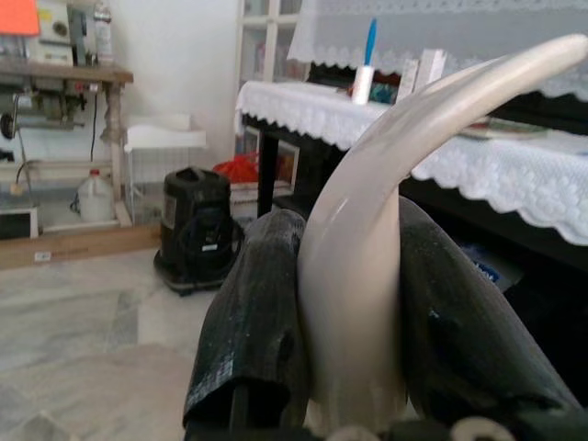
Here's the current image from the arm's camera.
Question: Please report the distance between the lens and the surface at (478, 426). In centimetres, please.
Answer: 6 centimetres

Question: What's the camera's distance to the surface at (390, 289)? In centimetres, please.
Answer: 6 centimetres

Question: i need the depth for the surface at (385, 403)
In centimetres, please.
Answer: 7 centimetres

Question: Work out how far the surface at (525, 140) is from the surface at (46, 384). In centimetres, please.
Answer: 122 centimetres

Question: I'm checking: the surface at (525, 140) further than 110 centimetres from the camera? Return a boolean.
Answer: false

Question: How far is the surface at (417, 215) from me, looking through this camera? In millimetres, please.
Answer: 74 millimetres

